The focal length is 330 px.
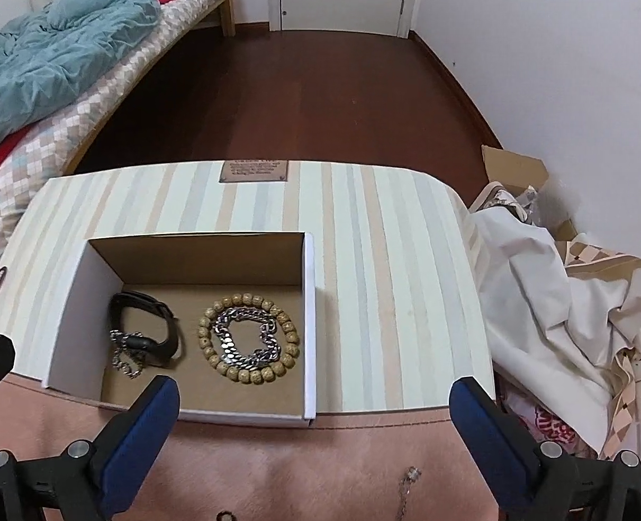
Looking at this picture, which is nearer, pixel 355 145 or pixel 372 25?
pixel 355 145

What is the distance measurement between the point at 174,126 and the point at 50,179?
891 millimetres

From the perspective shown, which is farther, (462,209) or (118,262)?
(462,209)

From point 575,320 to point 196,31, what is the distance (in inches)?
98.27

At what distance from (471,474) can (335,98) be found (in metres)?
1.383

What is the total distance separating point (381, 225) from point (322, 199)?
6.6cm

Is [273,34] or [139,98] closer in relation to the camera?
[139,98]

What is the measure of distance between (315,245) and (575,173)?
32.37 inches

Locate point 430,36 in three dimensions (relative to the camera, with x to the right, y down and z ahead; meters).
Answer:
(0.664, -1.370, 1.562)

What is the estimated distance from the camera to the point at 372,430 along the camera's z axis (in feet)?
0.701

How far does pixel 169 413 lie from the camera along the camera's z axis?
0.295ft

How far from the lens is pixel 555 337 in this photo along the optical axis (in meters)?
0.504

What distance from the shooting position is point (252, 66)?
145.3 cm

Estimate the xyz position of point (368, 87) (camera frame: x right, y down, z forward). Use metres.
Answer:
(0.224, -0.802, 1.351)

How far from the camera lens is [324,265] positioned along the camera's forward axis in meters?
0.288

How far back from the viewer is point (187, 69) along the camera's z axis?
1451 mm

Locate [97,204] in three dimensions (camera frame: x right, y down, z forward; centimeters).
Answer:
(-26.6, -7.2, 32.2)

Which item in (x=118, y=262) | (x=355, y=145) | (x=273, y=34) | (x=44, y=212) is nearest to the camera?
(x=118, y=262)

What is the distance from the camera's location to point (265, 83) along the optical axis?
1332 mm

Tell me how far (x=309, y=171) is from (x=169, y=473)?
1.048 ft

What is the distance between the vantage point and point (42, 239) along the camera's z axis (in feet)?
0.963

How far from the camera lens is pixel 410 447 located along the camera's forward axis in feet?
0.677

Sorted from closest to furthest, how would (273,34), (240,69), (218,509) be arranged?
(218,509), (240,69), (273,34)
